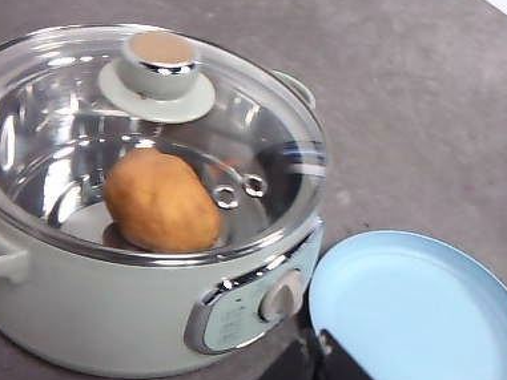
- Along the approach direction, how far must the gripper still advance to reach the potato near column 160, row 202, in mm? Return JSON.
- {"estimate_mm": 262}
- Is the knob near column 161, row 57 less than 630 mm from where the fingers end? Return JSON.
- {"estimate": true}
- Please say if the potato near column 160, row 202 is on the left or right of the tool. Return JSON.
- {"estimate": "left"}
